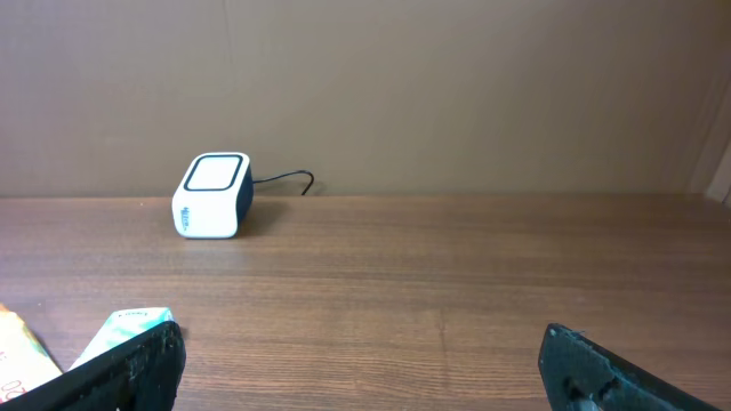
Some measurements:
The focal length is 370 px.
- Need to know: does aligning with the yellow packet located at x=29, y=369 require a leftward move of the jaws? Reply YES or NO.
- YES.
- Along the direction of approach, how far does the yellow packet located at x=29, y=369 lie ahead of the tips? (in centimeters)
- 14.0 centimeters more.
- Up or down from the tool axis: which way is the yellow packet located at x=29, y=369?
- It's down in the gripper's frame.
